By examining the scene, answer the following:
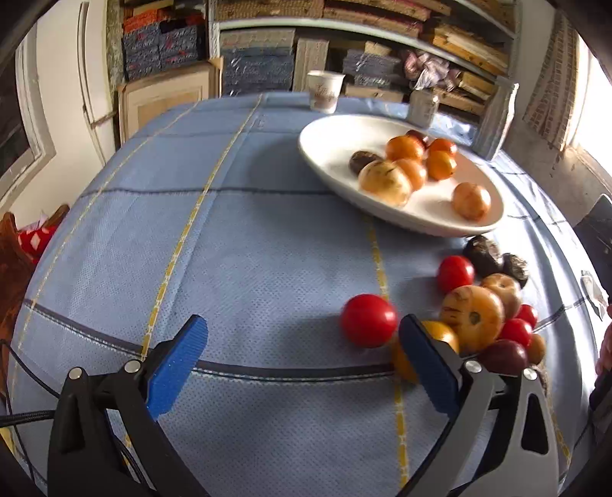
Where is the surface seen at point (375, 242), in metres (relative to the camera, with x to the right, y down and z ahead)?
(0.060, -0.008, 0.187)

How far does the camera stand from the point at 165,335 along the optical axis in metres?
0.125

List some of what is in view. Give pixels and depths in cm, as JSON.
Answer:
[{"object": "paper cup", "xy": [325, 91], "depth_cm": 38.0}, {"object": "red tomato", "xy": [368, 320], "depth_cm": 11.9}, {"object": "white oval plate", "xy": [333, 153], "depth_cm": 26.3}, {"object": "bench", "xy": [268, 249], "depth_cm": 17.7}, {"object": "can", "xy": [423, 107], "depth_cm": 39.2}]

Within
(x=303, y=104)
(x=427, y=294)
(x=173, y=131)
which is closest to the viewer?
(x=427, y=294)

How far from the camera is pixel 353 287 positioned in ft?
0.520

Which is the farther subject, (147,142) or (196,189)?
(147,142)

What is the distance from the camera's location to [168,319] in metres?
0.133

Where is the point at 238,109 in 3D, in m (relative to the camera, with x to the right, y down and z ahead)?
(-0.133, -0.295, 0.409)

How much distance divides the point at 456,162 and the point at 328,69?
1.216 meters

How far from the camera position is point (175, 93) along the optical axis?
88.9cm

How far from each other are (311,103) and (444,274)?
430 millimetres

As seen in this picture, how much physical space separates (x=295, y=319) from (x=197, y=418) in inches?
3.37

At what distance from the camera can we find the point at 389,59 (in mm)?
913

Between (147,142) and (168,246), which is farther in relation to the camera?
(147,142)

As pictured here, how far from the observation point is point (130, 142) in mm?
296

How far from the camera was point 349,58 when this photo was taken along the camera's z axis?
0.921 m

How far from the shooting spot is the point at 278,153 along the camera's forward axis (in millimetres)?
278

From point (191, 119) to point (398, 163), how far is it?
1.304ft
